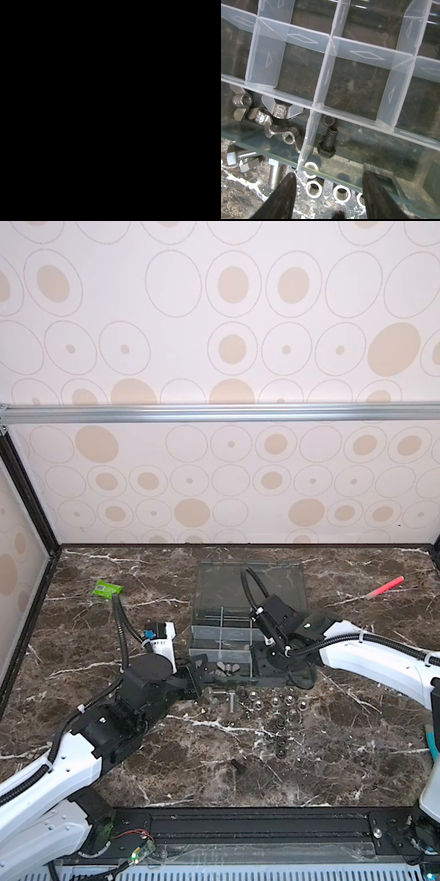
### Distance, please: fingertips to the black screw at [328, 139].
62 millimetres

